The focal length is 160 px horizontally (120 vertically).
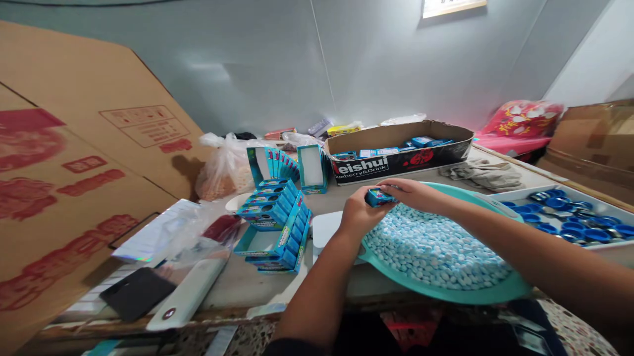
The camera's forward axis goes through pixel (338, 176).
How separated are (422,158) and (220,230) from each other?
2.330 feet

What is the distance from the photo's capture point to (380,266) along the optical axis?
0.258 metres

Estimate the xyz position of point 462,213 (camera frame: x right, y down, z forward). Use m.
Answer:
(0.190, 0.075, 0.241)

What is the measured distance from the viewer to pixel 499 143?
1.165 meters

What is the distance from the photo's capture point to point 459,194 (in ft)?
1.184

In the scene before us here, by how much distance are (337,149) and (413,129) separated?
0.402 m

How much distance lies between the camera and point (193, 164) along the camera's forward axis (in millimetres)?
747

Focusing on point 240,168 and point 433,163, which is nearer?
point 433,163

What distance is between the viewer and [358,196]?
305 mm

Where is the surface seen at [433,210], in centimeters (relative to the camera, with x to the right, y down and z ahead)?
(15.8, 7.5, 26.1)

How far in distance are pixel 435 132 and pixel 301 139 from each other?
0.707 m

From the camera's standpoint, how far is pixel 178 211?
55.9cm

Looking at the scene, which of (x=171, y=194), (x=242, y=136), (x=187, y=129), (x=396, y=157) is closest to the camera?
(x=396, y=157)

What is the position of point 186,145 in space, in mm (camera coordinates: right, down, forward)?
(-699, -188, 725)

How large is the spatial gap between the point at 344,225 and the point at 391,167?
1.175 ft

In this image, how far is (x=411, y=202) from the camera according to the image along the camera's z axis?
0.915ft

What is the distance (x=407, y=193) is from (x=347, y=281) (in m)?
0.227

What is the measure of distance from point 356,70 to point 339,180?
3.261ft

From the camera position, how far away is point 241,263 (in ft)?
1.354

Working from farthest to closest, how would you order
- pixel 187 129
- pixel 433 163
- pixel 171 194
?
pixel 187 129
pixel 171 194
pixel 433 163

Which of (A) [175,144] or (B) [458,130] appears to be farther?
(A) [175,144]

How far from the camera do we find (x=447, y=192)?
1.194ft

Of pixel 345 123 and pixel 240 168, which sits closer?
pixel 240 168
